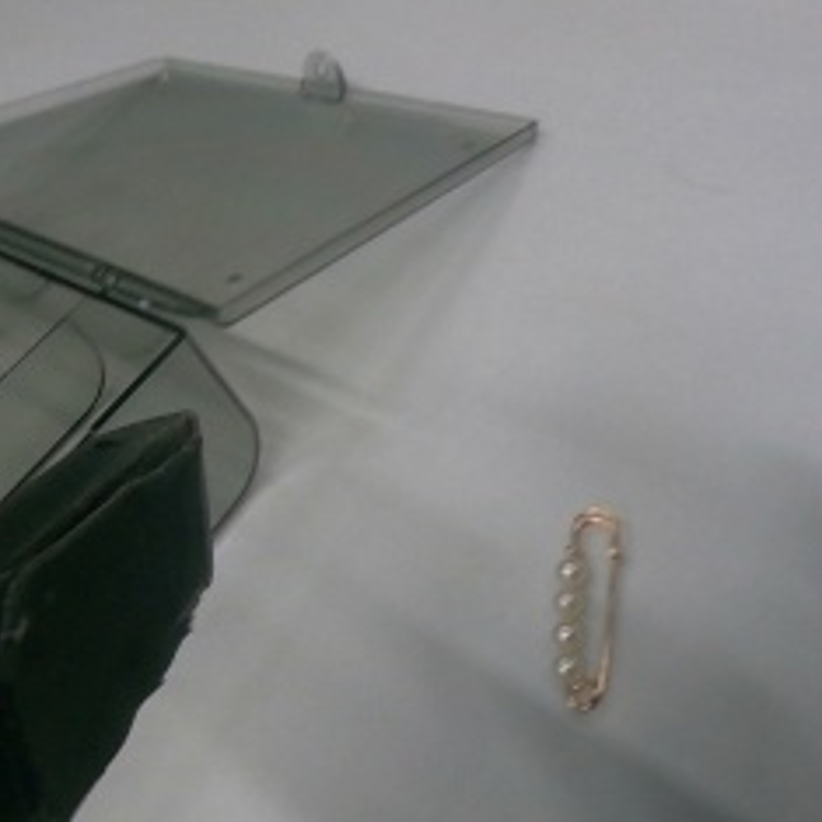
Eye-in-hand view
**Question:** need width of the pin seen at (x=589, y=606)
**Answer:** approx. 1.2 cm

**Question:** Sanity check: how long is the pin seen at (x=589, y=606) really?
**Answer:** approx. 3.8 cm

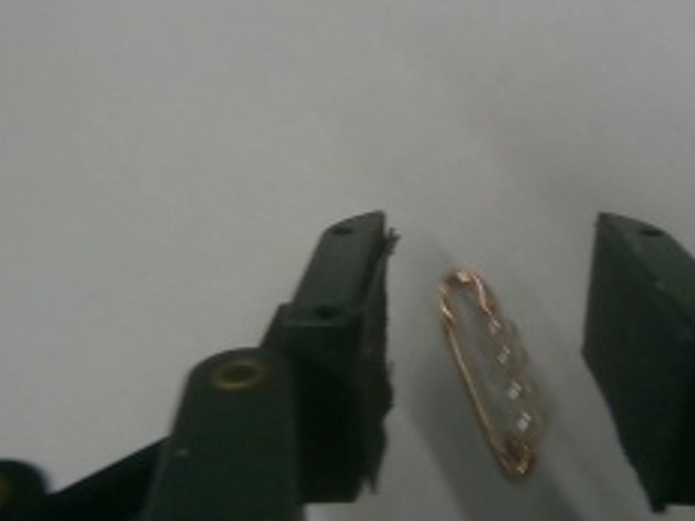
**Question:** need width of the small gold pin seen at (x=486, y=369)
**Answer:** approx. 1.3 cm

**Question:** Sanity check: how long is the small gold pin seen at (x=486, y=369) really?
**Answer:** approx. 3.8 cm

